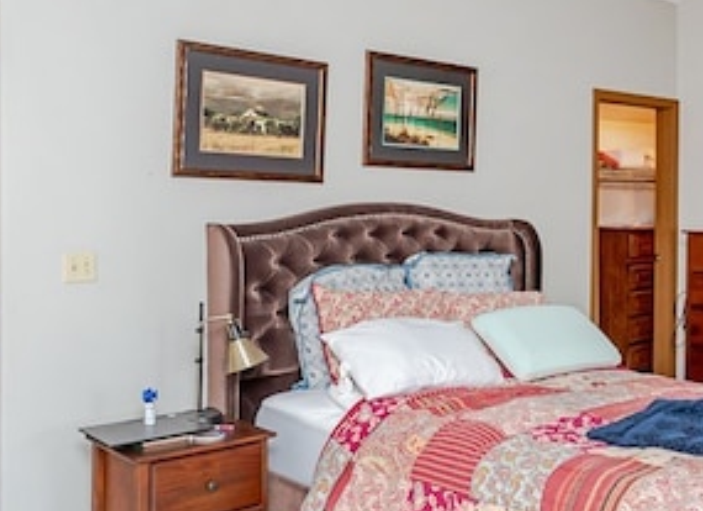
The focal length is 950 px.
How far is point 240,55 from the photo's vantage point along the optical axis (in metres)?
4.08

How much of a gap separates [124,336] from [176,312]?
0.24 m

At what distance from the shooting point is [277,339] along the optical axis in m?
4.11

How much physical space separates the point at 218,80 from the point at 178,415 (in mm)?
1378

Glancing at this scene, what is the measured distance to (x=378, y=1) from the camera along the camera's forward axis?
179 inches

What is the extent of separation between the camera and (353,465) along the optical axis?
11.0 feet

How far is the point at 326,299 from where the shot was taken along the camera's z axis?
3977 millimetres

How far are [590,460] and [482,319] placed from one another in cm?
140

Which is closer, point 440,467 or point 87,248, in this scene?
point 440,467

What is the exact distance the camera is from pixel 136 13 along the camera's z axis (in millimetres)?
3853

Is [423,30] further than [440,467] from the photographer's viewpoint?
Yes

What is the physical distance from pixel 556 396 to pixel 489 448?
2.19ft

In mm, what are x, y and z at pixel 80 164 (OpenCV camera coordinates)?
(-1013, -349, 3759)

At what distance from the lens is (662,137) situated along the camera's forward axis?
6108 millimetres

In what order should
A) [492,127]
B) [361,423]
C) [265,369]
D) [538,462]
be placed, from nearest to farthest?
[538,462]
[361,423]
[265,369]
[492,127]

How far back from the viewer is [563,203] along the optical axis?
5383 mm

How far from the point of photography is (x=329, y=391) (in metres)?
3.87

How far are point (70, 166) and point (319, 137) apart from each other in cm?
112

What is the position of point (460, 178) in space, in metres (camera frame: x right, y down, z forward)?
(0.58, -0.40, 4.94)

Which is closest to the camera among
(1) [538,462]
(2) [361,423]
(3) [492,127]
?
(1) [538,462]

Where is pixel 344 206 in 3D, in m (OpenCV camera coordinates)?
(-0.02, -0.23, 4.45)

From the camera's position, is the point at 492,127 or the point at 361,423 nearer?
the point at 361,423

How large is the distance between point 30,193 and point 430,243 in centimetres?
187
